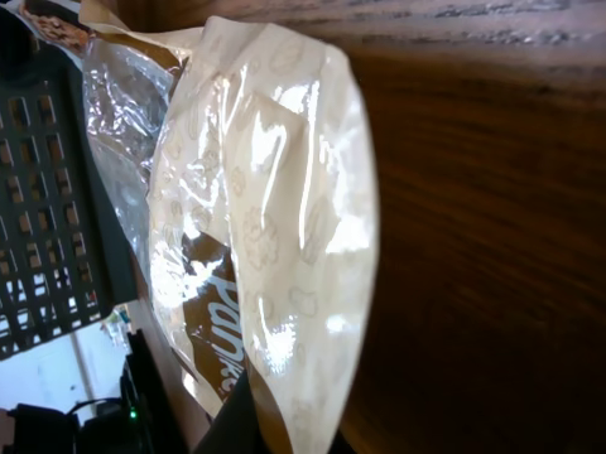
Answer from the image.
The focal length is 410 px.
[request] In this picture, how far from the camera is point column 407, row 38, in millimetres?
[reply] approx. 63 mm
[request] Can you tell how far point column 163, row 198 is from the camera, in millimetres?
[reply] approx. 107 mm
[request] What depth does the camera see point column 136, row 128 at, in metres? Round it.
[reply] approx. 0.13 m
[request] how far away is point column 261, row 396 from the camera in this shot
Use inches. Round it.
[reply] approx. 3 in
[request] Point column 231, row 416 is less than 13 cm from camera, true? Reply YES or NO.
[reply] YES
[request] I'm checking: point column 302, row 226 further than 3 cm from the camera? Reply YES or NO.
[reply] YES
